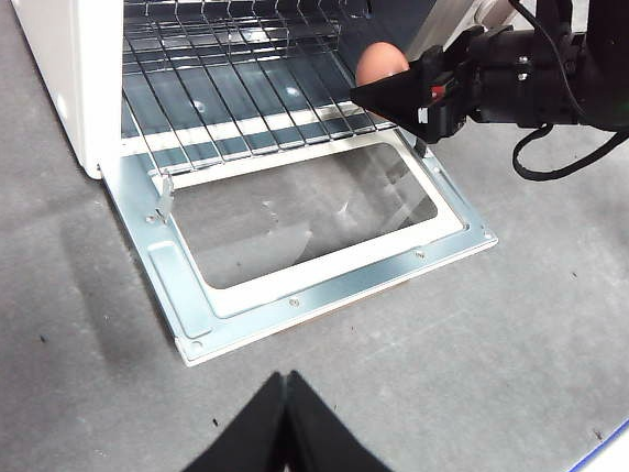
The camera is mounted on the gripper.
1. If the end effector should aim straight at the egg, what in-plane move is needed?
1. right by 0.08 m, up by 0.08 m
2. left by 0.08 m, up by 0.08 m
3. right by 0.08 m, down by 0.08 m
4. left by 0.08 m, down by 0.08 m
1. right by 0.08 m, up by 0.08 m
2. How far into the scene is the egg, counting from the camera?
1. 0.18 m
2. 0.41 m
3. 0.27 m
4. 0.12 m
2. 0.41 m
